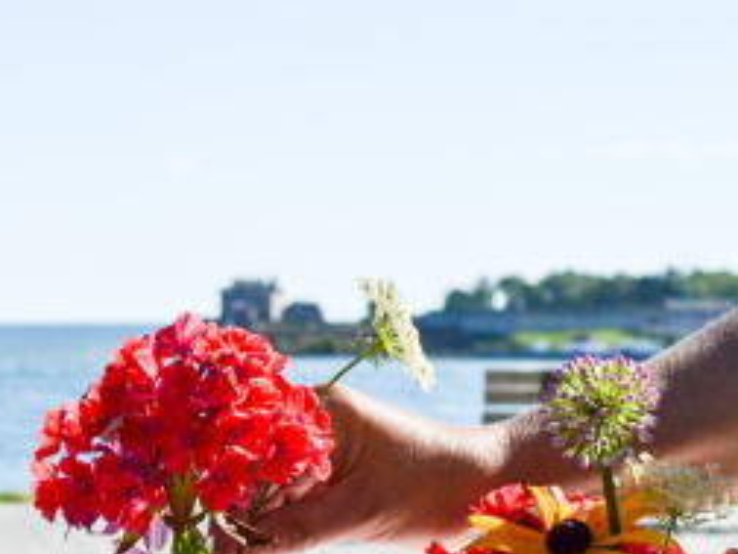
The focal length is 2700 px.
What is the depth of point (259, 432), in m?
1.105
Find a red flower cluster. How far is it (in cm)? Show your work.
Location: (180, 429)
Opposite edges: (33, 473), (308, 391)
Apparent span = √((308 - 33)² + (473 - 391)²) = 287 px
Real span ≈ 11.8 cm
Depth = focal length · real span / apparent span = 2700 · 11.8 / 287 = 111.0 cm
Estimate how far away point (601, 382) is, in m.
1.125
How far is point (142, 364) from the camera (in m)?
1.111
